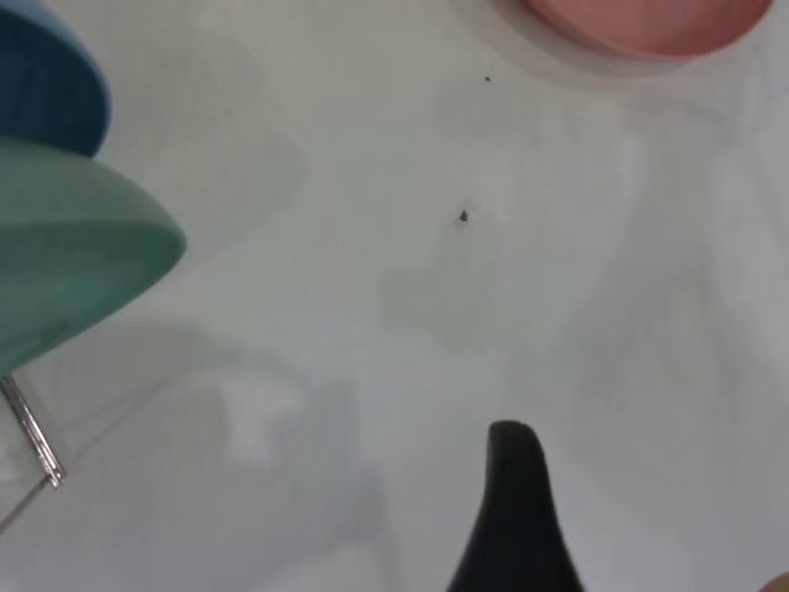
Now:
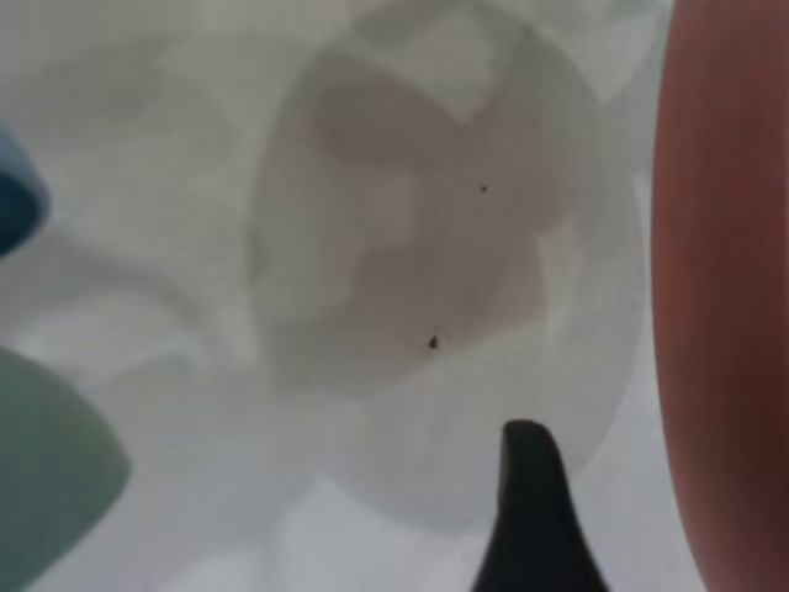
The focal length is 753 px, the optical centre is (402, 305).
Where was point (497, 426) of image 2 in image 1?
[536, 283]
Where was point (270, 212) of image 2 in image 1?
[306, 129]
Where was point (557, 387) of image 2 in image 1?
[589, 246]
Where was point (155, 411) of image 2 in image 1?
[243, 294]
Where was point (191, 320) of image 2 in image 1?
[258, 221]
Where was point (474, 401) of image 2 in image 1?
[510, 264]
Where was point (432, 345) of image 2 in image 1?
[463, 219]
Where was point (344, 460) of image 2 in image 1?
[402, 322]
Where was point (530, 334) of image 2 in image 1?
[555, 202]
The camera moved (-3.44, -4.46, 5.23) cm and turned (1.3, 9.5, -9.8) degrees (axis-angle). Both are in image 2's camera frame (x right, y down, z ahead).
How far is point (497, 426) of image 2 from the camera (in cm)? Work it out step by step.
Same point in image 1: (536, 283)
Lens distortion: small
Corrected for the turn = (536, 283) rotated by (-1.3, -9.5, 9.8) degrees = (411, 312)
Disparity in y = 312 - 426 = -114 px
Pixels from centre = 312 - 305 = 7 px
Depth = (focal length * move down - pixels from centre * move ahead) / disparity = (753 * (-4.46) - 7 * 5.23) / (-114) = (-3358.38 - 36.61) / (-114) = -3394.99 / (-114) = 29.8 cm
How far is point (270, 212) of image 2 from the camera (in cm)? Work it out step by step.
Same point in image 1: (306, 129)
Lens distortion: small
Corrected for the turn = (306, 129) rotated by (-1.3, -9.5, 9.8) degrees = (208, 117)
Disparity in y = 117 - 212 = -95 px
Pixels from centre = 117 - 305 = -188 px
Depth = (focal length * move down - pixels from centre * move ahead) / disparity = (753 * (-4.46) - (-188) * 5.23) / (-95) = (-3358.38 - (-983.24)) / (-95) = -2375.14 / (-95) = 25.0 cm
